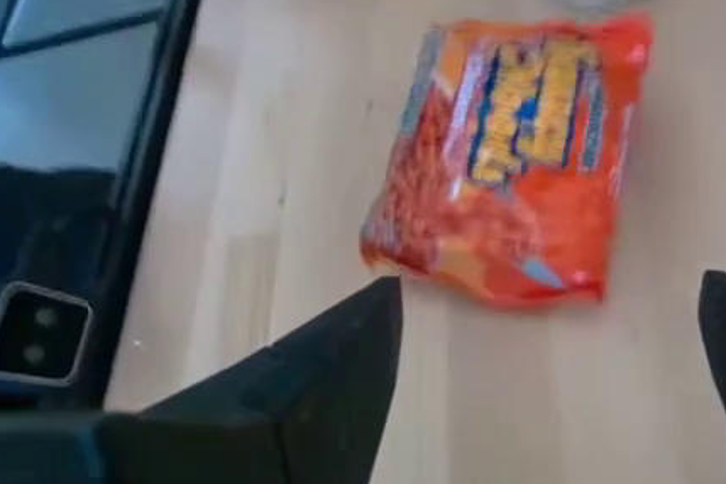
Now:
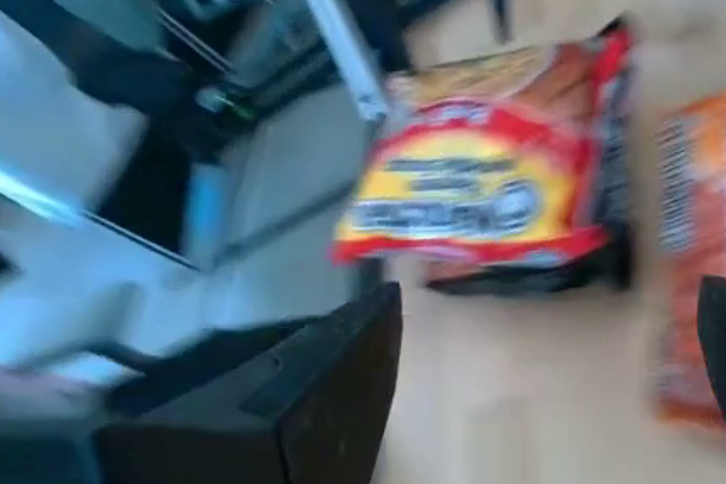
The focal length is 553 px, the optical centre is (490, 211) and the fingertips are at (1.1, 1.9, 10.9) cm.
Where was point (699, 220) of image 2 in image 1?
[427, 118]
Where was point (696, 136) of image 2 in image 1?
[445, 50]
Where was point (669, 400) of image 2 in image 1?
[373, 243]
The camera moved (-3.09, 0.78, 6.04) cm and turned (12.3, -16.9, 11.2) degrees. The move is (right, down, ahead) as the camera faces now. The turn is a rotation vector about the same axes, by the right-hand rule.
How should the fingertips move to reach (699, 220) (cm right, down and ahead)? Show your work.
In image 1: (427, 118)
Lens distortion: small
With the camera's turn undone = (427, 118) rotated by (-12.3, 16.9, -11.2) degrees = (586, 235)
Disparity in x = 586 - 699 = -113 px
Pixels from centre = 586 - 490 = 96 px
Depth = (focal length · move right - pixels from centre · move ahead) / disparity = (553 · (-3.09) - 96 · 6.04) / (-113) = (-1708.77 - 579.84) / (-113) = -2288.61 / (-113) = 20.3 cm
Right of the camera = (x - centre x) · depth / focal length = (699 - 490) · 20.3 / 553 = 7.7 cm
Down from the camera = (y - centre y) · depth / focal length = (220 - 211) · 20.3 / 553 = 0.3 cm
From the fingertips = (right, down, depth) - fingertips = (7.7, 0.3, 20.3) - (1.1, 1.9, 10.9) = (6.6, -1.6, 9.4) cm
Would closing now pinch that exact spot? no
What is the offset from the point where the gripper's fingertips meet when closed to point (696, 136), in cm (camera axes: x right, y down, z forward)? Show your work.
In image 1: (445, 50)
Lens distortion: small
With the camera's turn undone = (445, 50) rotated by (-12.3, 16.9, -11.2) degrees = (590, 167)
Disparity in x = 590 - 696 = -106 px
Pixels from centre = 590 - 490 = 100 px
Depth = (focal length · move right - pixels from centre · move ahead) / disparity = (553 · (-3.09) - 100 · 6.04) / (-106) = (-1708.77 - 604) / (-106) = -2312.77 / (-106) = 21.8 cm
Right of the camera = (x - centre x) · depth / focal length = (696 - 490) · 21.8 / 553 = 8.1 cm
Down from the camera = (y - centre y) · depth / focal length = (136 - 211) · 21.8 / 553 = -3.0 cm
From the fingertips = (right, down, depth) - fingertips = (8.1, -3.0, 21.8) - (1.1, 1.9, 10.9) = (7.0, -4.9, 10.9) cm
Would closing now pinch that exact spot? no
